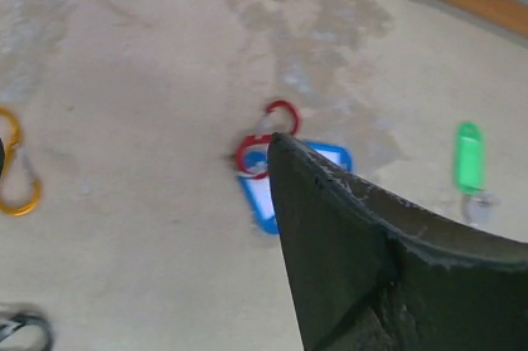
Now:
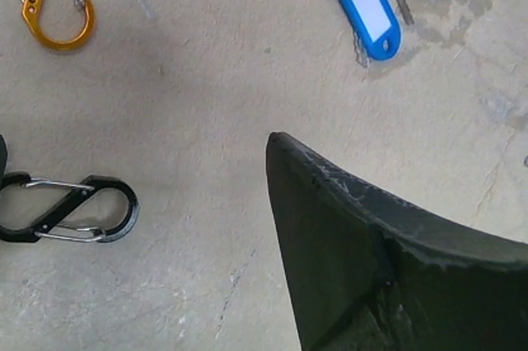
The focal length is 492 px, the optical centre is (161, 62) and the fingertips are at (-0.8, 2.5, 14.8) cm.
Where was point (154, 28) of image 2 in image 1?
[87, 200]
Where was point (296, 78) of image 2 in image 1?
[199, 244]
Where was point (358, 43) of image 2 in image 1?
[254, 219]
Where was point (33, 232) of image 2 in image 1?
out of view
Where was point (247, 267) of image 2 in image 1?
out of view
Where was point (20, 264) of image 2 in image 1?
out of view
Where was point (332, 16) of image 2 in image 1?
[233, 197]
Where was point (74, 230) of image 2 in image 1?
out of view
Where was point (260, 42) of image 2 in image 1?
[171, 214]
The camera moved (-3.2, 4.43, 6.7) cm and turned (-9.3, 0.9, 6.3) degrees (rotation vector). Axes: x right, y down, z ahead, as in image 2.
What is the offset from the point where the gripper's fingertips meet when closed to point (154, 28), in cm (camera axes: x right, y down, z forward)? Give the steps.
Same point in image 1: (87, 200)
Lens distortion: small
Corrected for the turn = (87, 200) rotated by (9.3, -0.9, -6.3) degrees = (92, 125)
Disparity in y = 125 − 28 = 97 px
Pixels from centre = 125 − 62 = 63 px
Depth = (focal length × move down − pixels from centre × move ahead) ÷ disparity = (492 × 4.43 − 63 × 6.7) ÷ 97 = (2179.56 − 422.1) ÷ 97 = 1757.46 ÷ 97 = 18.1 cm
Right of the camera = (x − centre x) × depth ÷ focal length = (154 − 161) × 18.1 ÷ 492 = -0.3 cm
Down from the camera = (y − centre y) × depth ÷ focal length = (28 − 62) × 18.1 ÷ 492 = -1.3 cm
Offset = (right, down, depth) − fingertips = (-0.3, -1.3, 18.1) − (-0.8, 2.5, 14.8) = (0.5, -3.8, 3.3) cm
Would the fingertips close on that exact spot? no
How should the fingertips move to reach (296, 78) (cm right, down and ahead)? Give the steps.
Same point in image 1: (199, 244)
Lens distortion: small
Corrected for the turn = (199, 244) rotated by (9.3, -0.9, -6.3) degrees = (204, 153)
Disparity in x = 204 − 296 = -92 px
Pixels from centre = 204 − 161 = 43 px
Depth = (focal length × move right − pixels from centre × move ahead) ÷ disparity = (492 × (-3.2) − 43 × 6.7) ÷ (-92) = (-1574.4 − 288.1) ÷ (-92) = -1862.5 ÷ (-92) = 20.2 cm
Right of the camera = (x − centre x) × depth ÷ focal length = (296 − 161) × 20.2 ÷ 492 = 5.5 cm
Down from the camera = (y − centre y) × depth ÷ focal length = (78 − 62) × 20.2 ÷ 492 = 0.7 cm
Offset = (right, down, depth) − fingertips = (5.5, 0.7, 20.2) − (-0.8, 2.5, 14.8) = (6.3, -1.8, 5.4) cm
Would the fingertips close on that exact spot? no
